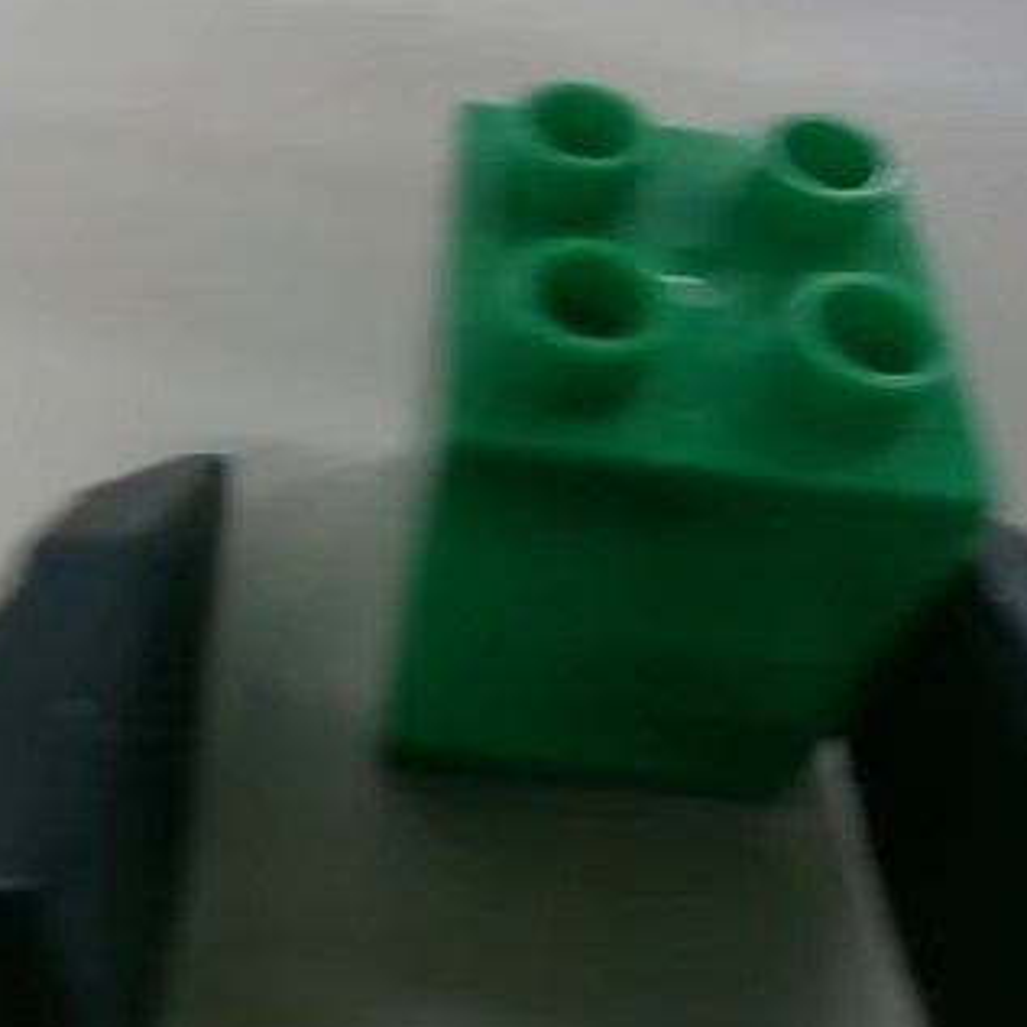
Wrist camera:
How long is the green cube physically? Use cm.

4.6

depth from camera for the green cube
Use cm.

7.1

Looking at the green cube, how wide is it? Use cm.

3.1

